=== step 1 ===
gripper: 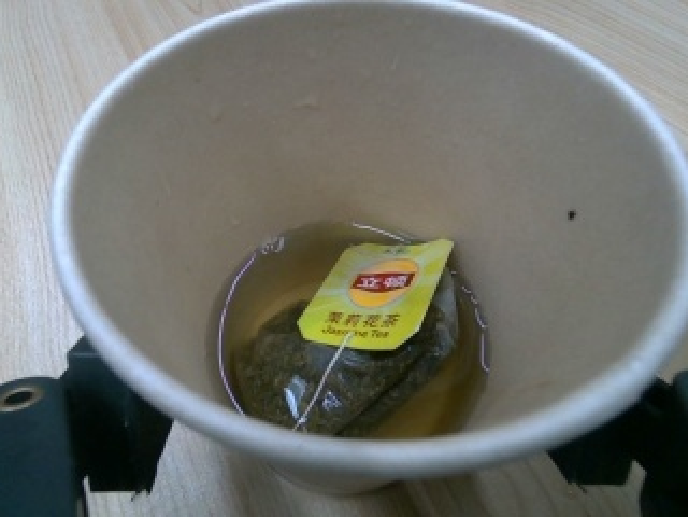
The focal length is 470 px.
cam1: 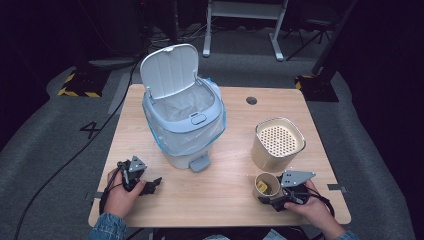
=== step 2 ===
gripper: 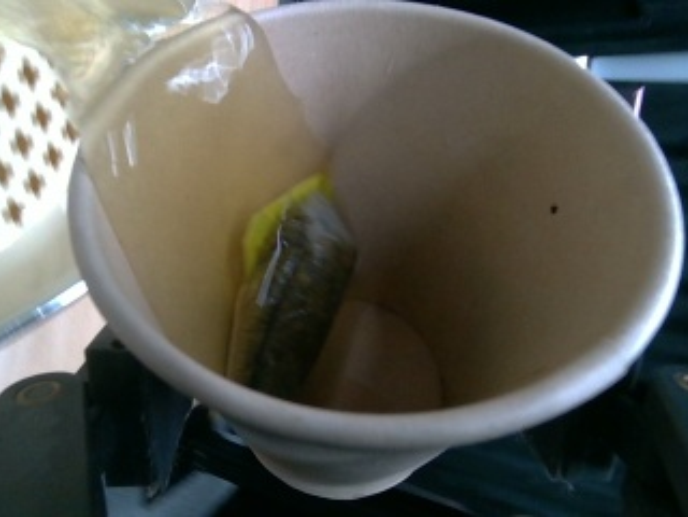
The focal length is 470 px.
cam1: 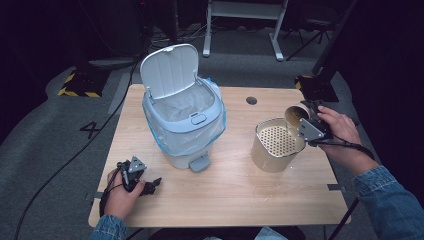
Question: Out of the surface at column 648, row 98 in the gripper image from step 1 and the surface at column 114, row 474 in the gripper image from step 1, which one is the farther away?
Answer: surface at column 648, row 98 in the gripper image from step 1

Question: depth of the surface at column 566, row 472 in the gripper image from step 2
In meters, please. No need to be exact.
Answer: 0.08

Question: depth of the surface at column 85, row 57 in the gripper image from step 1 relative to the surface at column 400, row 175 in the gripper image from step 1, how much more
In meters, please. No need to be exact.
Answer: 0.10

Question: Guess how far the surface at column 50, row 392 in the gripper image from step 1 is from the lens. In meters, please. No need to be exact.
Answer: 0.06

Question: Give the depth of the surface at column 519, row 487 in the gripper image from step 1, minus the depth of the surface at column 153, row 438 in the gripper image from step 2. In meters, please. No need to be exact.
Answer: 0.04

